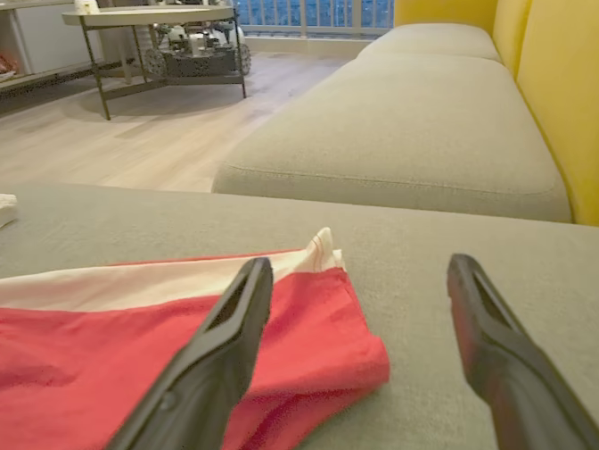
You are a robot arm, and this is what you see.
[request] Is distance camera to the spot at [427, 125] smaller than 60 centimeters? Answer yes or no.
[reply] No.
[request] depth check: the spot at [323, 295] vs the spot at [9, 264], which is farther
[reply] Comparing how far the spot at [323, 295] and the spot at [9, 264] are from the camera, the farther is the spot at [9, 264].
[request] Seen from the camera, which is farther off, the spot at [479, 223] or the spot at [386, 363]?
[reply] Of the spot at [479, 223] and the spot at [386, 363], the one sitting further away is the spot at [479, 223].
[request] Camera-to-spot at [332, 13] range?
[reply] The camera is separated from the spot at [332, 13] by 347.5 centimeters.
